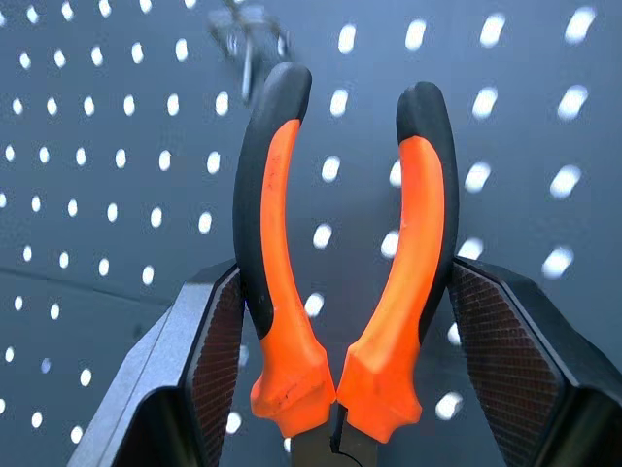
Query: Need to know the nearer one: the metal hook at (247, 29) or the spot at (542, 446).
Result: spot at (542, 446)
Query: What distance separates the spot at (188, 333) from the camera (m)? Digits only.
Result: 0.067
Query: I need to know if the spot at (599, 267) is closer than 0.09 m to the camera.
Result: no
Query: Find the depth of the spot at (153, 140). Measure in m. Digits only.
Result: 0.158
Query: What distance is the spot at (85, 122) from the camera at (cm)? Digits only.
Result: 17.0
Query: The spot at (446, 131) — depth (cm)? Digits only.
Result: 8.9
